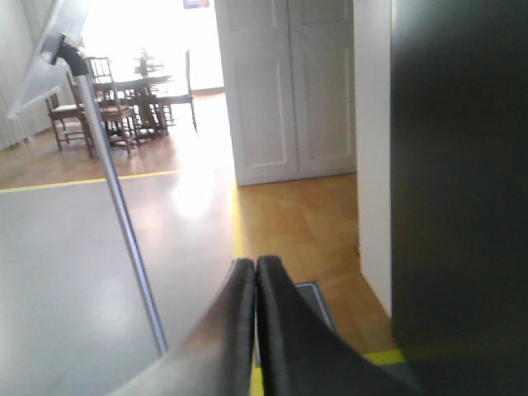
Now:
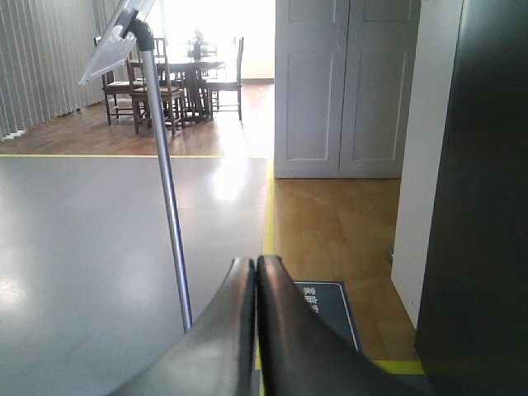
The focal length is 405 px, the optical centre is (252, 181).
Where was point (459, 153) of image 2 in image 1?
[406, 144]
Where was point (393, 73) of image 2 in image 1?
[338, 70]
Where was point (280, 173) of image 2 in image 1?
[242, 181]
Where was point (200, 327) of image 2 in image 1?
on the gripper
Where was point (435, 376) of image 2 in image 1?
[413, 361]
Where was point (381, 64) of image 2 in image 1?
[326, 64]
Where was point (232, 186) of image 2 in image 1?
[195, 199]
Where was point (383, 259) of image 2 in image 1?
[351, 253]
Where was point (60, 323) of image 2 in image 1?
[30, 368]
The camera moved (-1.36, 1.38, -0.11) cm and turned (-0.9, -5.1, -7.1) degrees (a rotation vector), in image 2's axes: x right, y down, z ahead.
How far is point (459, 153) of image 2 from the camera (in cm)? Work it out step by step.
Same point in image 1: (406, 144)
Lens distortion: small
Corrected for the turn = (406, 144) rotated by (0.9, 5.1, 7.1) degrees = (453, 158)
Disparity in x = 453 - 459 = -6 px, too small to triangulate
Estimated depth ≈ 103.6 cm
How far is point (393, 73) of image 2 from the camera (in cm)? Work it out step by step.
Same point in image 1: (338, 70)
Lens distortion: small
Corrected for the turn = (338, 70) rotated by (0.9, 5.1, 7.1) degrees = (391, 74)
Disparity in x = 391 - 393 = -2 px, too small to triangulate
Estimated depth ≈ 263.5 cm
